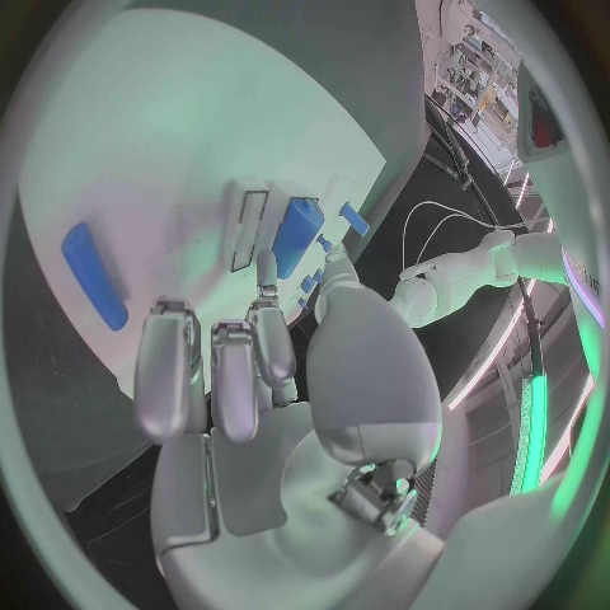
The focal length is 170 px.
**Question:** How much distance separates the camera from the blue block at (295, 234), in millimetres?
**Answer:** 125 millimetres

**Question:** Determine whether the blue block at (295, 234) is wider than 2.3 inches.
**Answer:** no

